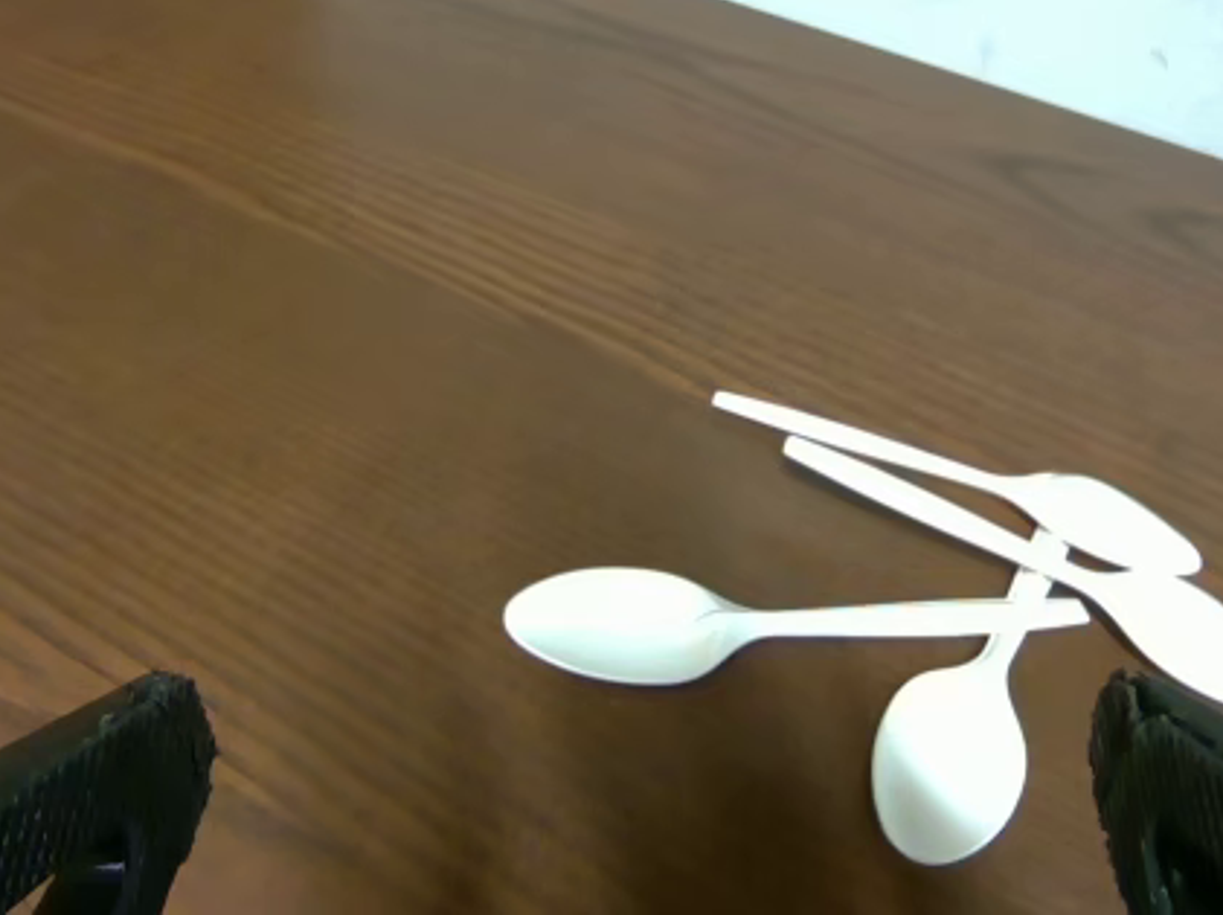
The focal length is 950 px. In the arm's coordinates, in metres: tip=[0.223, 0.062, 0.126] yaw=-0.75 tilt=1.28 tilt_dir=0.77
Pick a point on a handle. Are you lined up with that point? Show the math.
Handle: pixel (945, 620)
Going straight down, the gripper lands: below the image
Gap right in the image ≈ 0.108 m
Gap up in the image ≈ 0.105 m
Image right, in the arm's axes = (cos(yaw), sin(yaw)) = (cos(-0.75), sin(-0.75)) = (0.732, -0.682)
Image up, in the arm's axes = (-sin(yaw), cos(yaw)) = (0.682, 0.732)
Move = gap right × image right + gap up × image up = 0.108 × (0.732, -0.682) + 0.105 × (0.682, 0.732) = (0.151, 0.003) m
Goal = tip + move = (0.223, 0.062) + (0.151, 0.003) = (0.374, 0.065) m
Length of the move = √(0.151² + 0.003²) = 0.151 m
Lined up (within 0.02 m)? 0.151 ≥ 0.02, so no
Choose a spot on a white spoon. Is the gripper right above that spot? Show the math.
White spoon: pixel (628, 625)
Going straight down, the gripper lands: below the image
Gap right in the image ≈ 0.018 m
Gap up in the image ≈ 0.096 m
Image right, in the arm's axes = (cos(yaw), sin(yaw)) = (cos(-0.75), sin(-0.75)) = (0.732, -0.682)
Image up, in the arm's axes = (-sin(yaw), cos(yaw)) = (0.682, 0.732)
Move = gap right × image right + gap up × image up = 0.018 × (0.732, -0.682) + 0.096 × (0.682, 0.732) = (0.079, 0.058) m
Goal = tip + move = (0.223, 0.062) + (0.079, 0.058) = (0.302, 0.120) m
Length of the move = √(0.079² + 0.058²) = 0.098 m
Lined up (within 0.02 m)? 0.098 ≥ 0.02, so no
